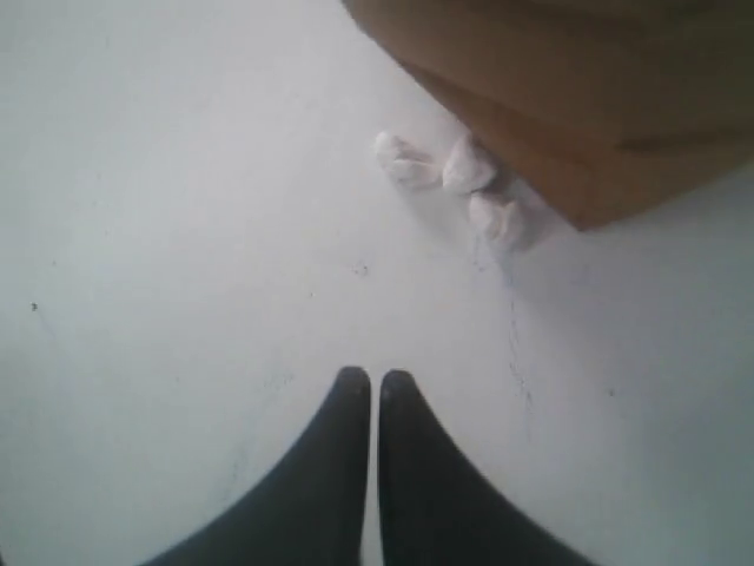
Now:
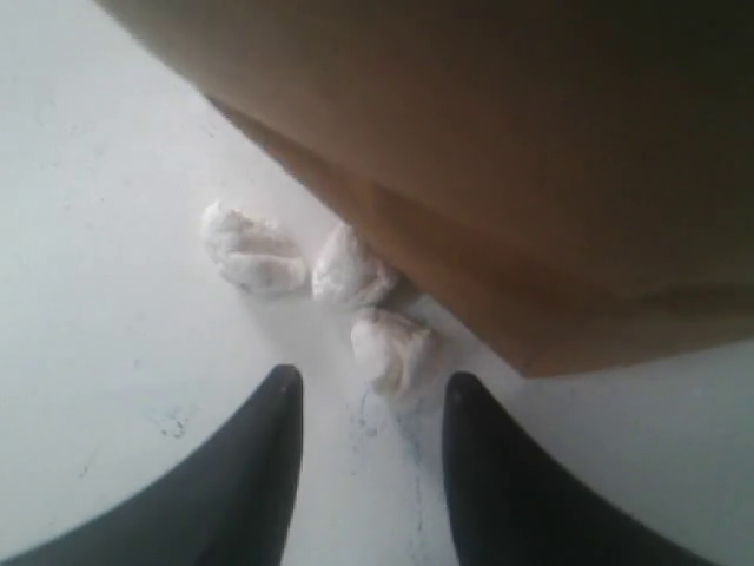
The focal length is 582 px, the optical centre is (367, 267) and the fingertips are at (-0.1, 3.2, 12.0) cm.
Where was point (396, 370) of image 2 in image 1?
[497, 224]
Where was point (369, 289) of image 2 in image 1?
[479, 179]
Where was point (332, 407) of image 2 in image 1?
[456, 255]
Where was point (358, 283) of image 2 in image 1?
[473, 175]
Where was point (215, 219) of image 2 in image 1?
[384, 140]
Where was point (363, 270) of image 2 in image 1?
[476, 166]
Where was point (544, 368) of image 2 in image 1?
[590, 221]
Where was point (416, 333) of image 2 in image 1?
[510, 202]
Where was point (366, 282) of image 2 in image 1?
[478, 174]
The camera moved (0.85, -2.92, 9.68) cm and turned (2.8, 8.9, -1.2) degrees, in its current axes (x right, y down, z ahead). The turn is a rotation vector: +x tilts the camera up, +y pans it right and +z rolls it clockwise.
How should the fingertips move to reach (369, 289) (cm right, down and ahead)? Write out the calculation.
Match in image 1: (479, 179)
Lens distortion: small
Corrected for the turn = (479, 179) rotated by (-2.8, -8.9, 1.2) degrees = (388, 211)
Shift in y = 211 - 289 = -78 px
Pixels from centre = 211 - 267 = -56 px
Depth = (focal length * move down - pixels from centre * move ahead) / shift = (582 * (-2.92) - (-56) * 9.68) / (-78) = (-1699.44 - (-542.08)) / (-78) = -1157.36 / (-78) = 14.8 cm
Right of the camera = (x - centre x) * depth / focal length = (369 - 367) * 14.8 / 582 = 0.1 cm
Down from the camera = (y - centre y) * depth / focal length = (289 - 267) * 14.8 / 582 = 0.6 cm
From the fingertips = (right, down, depth) - fingertips = (0.1, 0.6, 14.8) - (-0.1, 3.2, 12.0) = (0.2, -2.6, 2.8) cm
Between the fingers? no
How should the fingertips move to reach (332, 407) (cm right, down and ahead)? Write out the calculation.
Match in image 1: (456, 255)
Lens distortion: small
Corrected for the turn = (456, 255) rotated by (-2.8, -8.9, 1.2) degrees = (365, 284)
Shift in y = 284 - 407 = -123 px
Pixels from centre = 284 - 267 = 17 px
Depth = (focal length * move down - pixels from centre * move ahead) / shift = (582 * (-2.92) - 17 * 9.68) / (-123) = (-1699.44 - 164.56) / (-123) = -1864 / (-123) = 15.2 cm
Right of the camera = (x - centre x) * depth / focal length = (332 - 367) * 15.2 / 582 = -0.9 cm
Down from the camera = (y - centre y) * depth / focal length = (407 - 267) * 15.2 / 582 = 3.7 cm
From the fingertips = (right, down, depth) - fingertips = (-0.9, 3.7, 15.2) - (-0.1, 3.2, 12.0) = (-0.8, 0.5, 3.2) cm
Between the fingers? no
